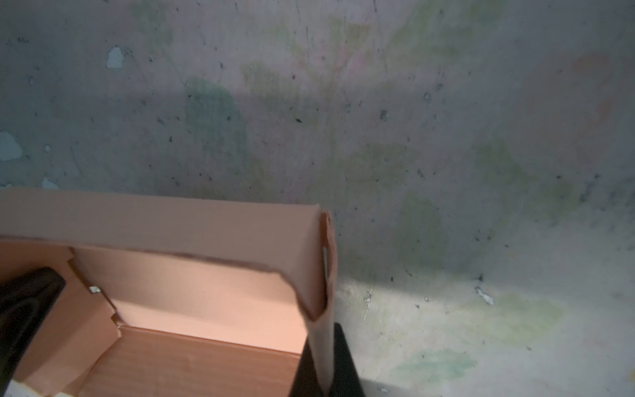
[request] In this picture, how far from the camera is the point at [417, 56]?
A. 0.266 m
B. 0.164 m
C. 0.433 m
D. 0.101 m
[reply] D.
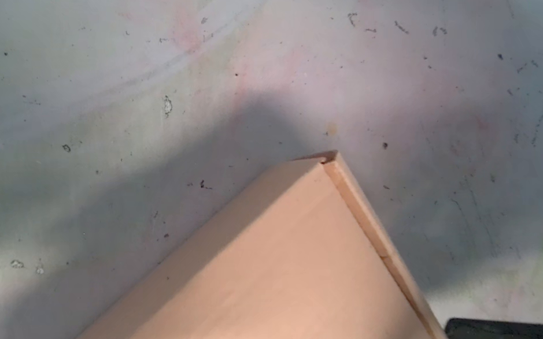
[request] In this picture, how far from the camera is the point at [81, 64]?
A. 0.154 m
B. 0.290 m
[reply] A.
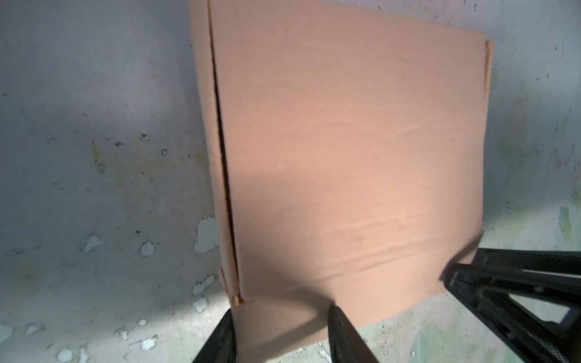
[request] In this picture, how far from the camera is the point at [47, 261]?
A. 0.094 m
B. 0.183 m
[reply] A.
